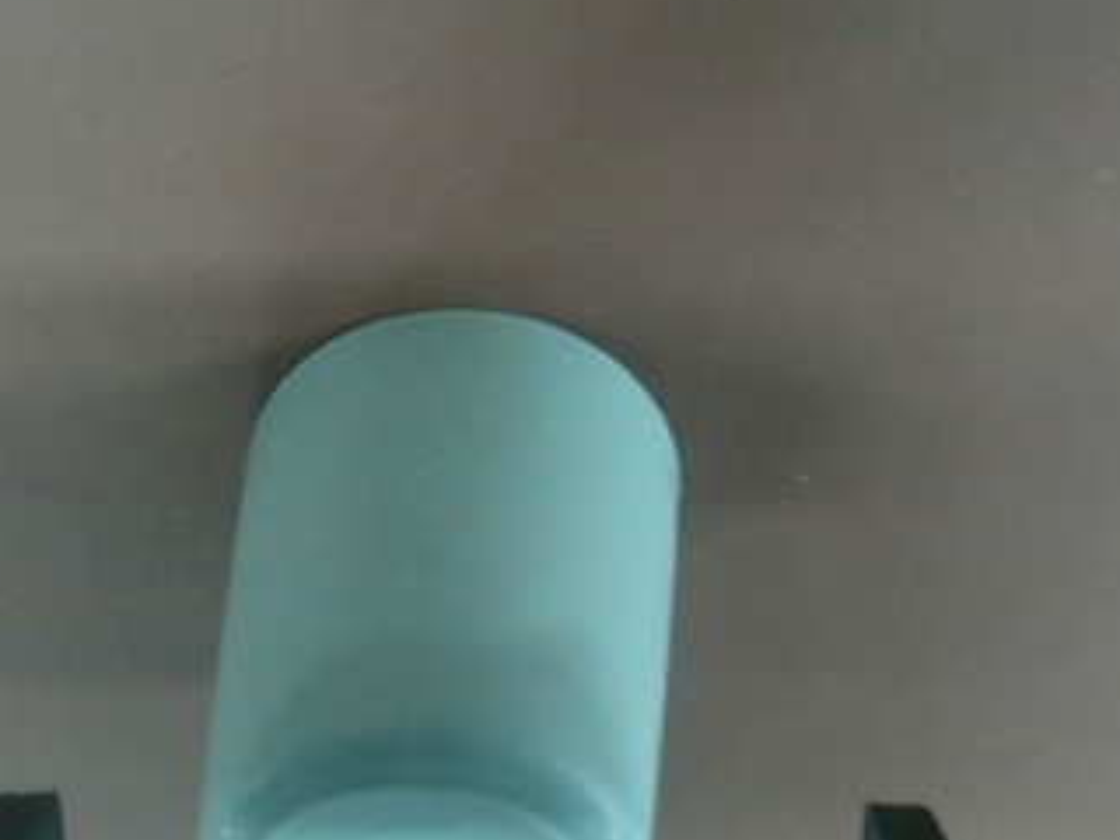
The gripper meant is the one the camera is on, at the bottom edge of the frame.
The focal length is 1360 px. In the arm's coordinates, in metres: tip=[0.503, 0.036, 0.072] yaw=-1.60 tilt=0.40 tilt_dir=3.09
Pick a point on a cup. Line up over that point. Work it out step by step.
Cup: pixel (456, 617)
Going straight down, the gripper lands at: (476, 834)
Error right in the image: about -0.003 m
Error up in the image: about 0.018 m
Image right, in the arm's axes = (cos(yaw), sin(yaw)) = (cos(-1.60), sin(-1.60)) = (-0.029, -1.000)
Image up, in the arm's axes = (-sin(yaw), cos(yaw)) = (1.000, -0.029)
Move = error right * image right + error up * image up = -0.003 * (-0.029, -1.000) + 0.018 * (1.000, -0.029) = (0.018, 0.002) m
Target = tip + move = (0.503, 0.036) + (0.018, 0.002) = (0.521, 0.038) m
Length of the move = sqrt(0.018^2 + 0.002^2) = 0.018 m
Lined up before the move (within 0.02 m)? 0.018 < 0.02, so yes
